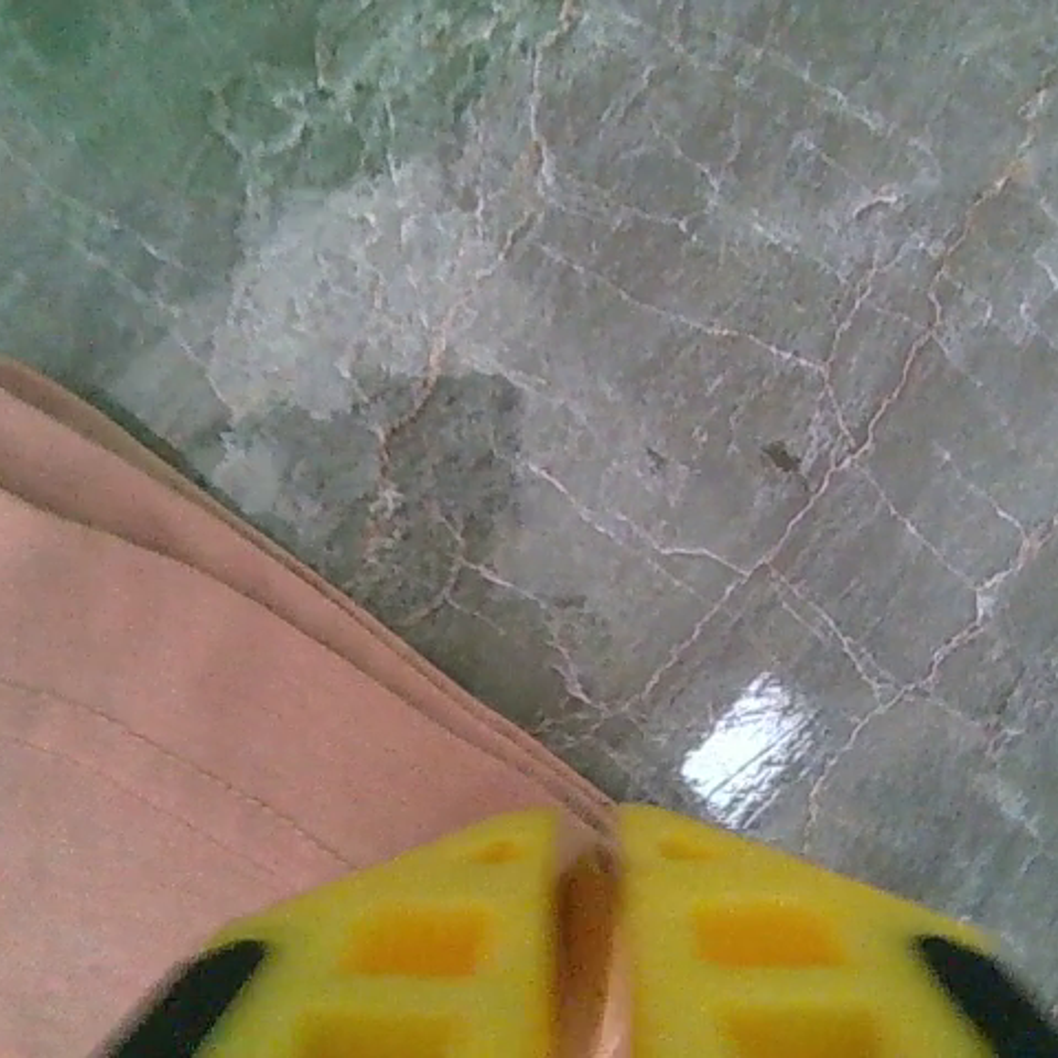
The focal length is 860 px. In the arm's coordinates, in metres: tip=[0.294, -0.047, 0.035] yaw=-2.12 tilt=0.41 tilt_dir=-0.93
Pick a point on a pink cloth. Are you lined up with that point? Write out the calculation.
Pink cloth: at (144, 732)
Where the gripper would land: (562, 769)
Error right in the picture: about -0.053 m
Error up in the picture: about 0.008 m
Picture right, in the arm's axes = (cos(yaw), sin(yaw)) = (cos(-2.12), sin(-2.12)) = (-0.522, -0.853)
Picture up, in the arm's axes = (-sin(yaw), cos(yaw)) = (0.853, -0.522)
Move = error right * picture right + error up * picture up = -0.053 * (-0.522, -0.853) + 0.008 * (0.853, -0.522) = (0.034, 0.041) m
Target = tip + move = (0.294, -0.047) + (0.034, 0.041) = (0.328, -0.006) m
Distance to move = sqrt(0.034^2 + 0.041^2) = 0.053 m
Lined up (within 0.02 m)? 0.053 >= 0.02, so no
